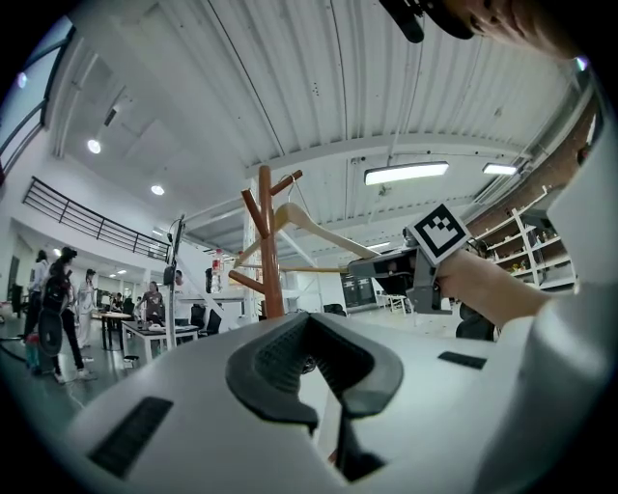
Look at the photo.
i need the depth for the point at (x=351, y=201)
It's roughly 2.57 m from the lens.
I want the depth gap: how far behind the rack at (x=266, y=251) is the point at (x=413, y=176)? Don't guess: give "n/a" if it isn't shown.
1.24 m more distance.
